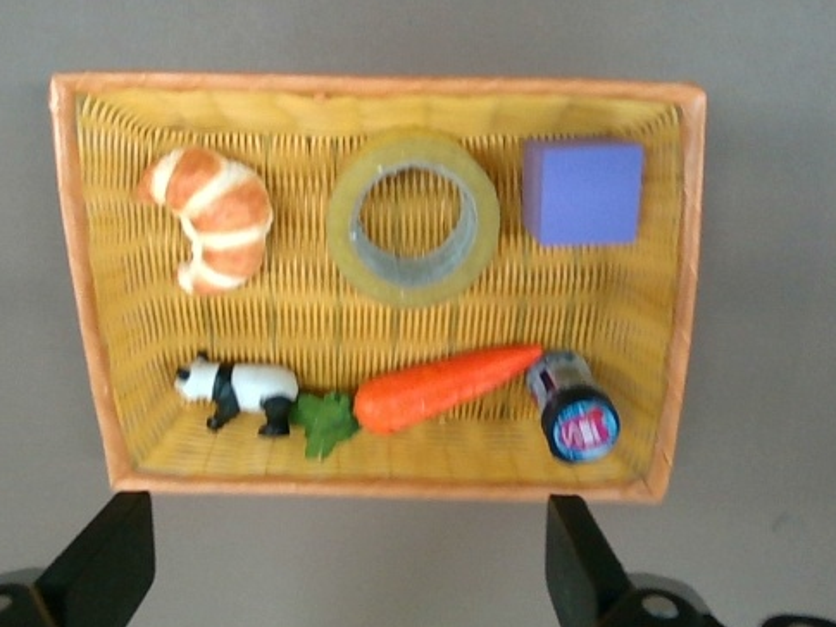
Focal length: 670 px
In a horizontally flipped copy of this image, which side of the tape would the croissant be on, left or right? right
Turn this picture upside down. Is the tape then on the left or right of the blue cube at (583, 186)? right
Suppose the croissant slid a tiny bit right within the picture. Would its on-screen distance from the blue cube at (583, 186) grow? no
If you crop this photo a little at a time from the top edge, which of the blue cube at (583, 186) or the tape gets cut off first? the blue cube
